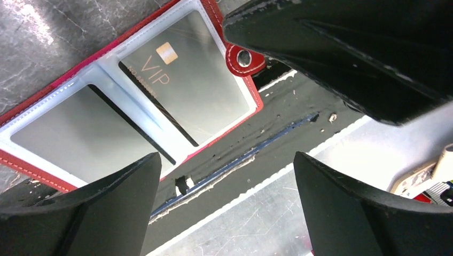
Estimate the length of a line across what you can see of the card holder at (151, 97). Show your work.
Real size ~ 9.9 cm
Edge pixels: (90, 57), (169, 172)
Size in the image = sqrt((169 - 90)**2 + (172 - 57)**2) = 140 px
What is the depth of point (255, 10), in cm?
8.0
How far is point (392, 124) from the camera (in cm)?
8.7
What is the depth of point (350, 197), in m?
0.081
